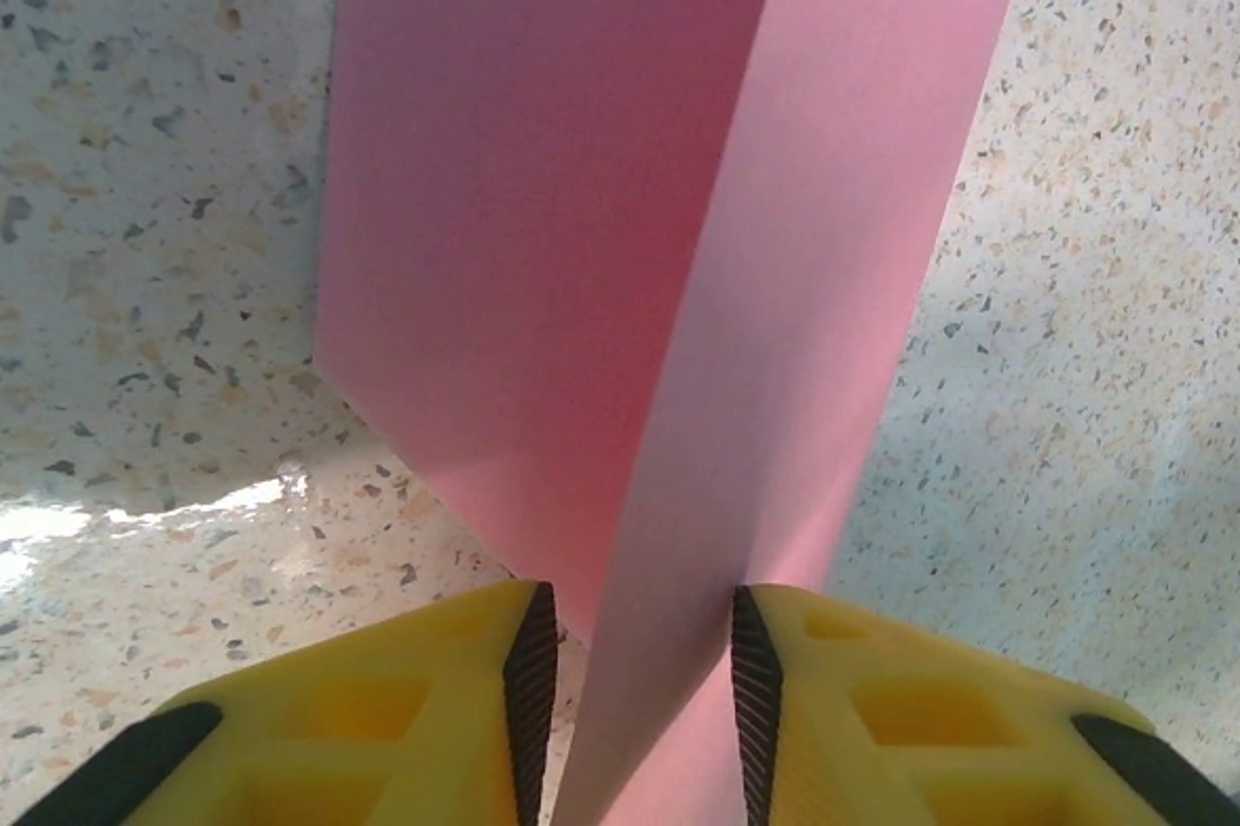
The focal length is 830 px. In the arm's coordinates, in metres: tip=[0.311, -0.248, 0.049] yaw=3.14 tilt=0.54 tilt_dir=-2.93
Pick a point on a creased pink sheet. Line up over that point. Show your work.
Creased pink sheet: at (660, 66)
Going straight down, the gripper lands at: (644, 620)
Offset right in the picture: about -0.001 m
Offset up in the picture: about 0.060 m
Picture right, in the arm's axes = (cos(yaw), sin(yaw)) = (cos(3.14), sin(3.14)) = (-1.000, 0.002)
Picture up, in the arm's axes = (-sin(yaw), cos(yaw)) = (-0.002, -1.000)
Move = offset right * picture right + offset up * picture up = -0.001 * (-1.000, 0.002) + 0.060 * (-0.002, -1.000) = (0.001, -0.060) m
Target = tip + move = (0.311, -0.248) + (0.001, -0.060) = (0.312, -0.308) m
Length of the move = sqrt(0.001^2 + (-0.060)^2) = 0.060 m
Lined up already (within 0.02 m)? 0.060 >= 0.02, so no
